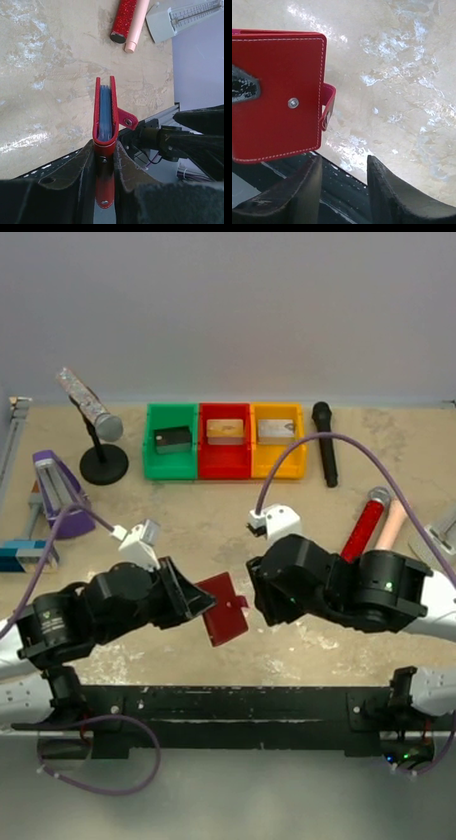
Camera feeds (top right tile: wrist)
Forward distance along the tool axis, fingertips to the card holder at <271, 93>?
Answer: 1.9 inches.
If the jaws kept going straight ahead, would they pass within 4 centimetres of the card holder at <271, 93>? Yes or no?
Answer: No.
